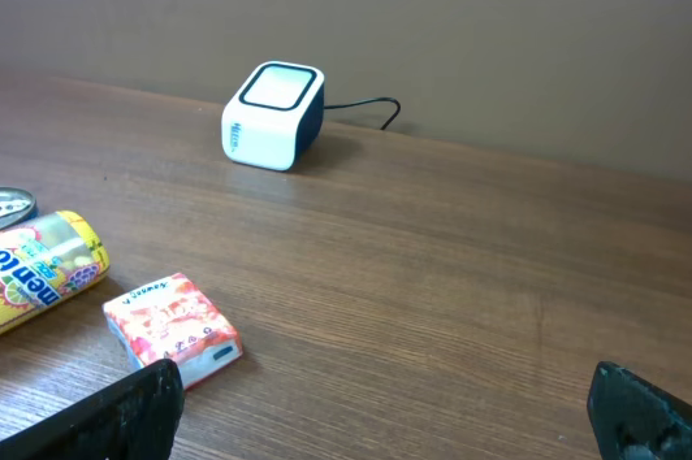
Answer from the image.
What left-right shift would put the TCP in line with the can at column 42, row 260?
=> left 8.7 in
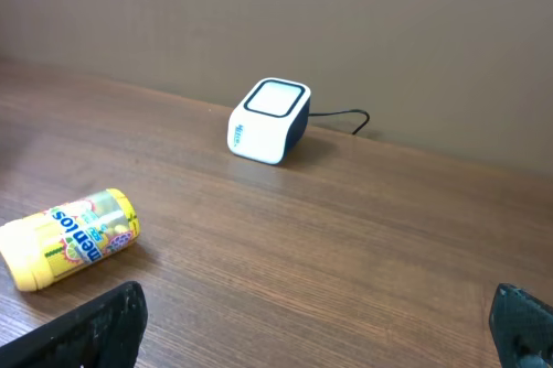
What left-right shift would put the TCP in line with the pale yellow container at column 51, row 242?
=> left 8.2 in
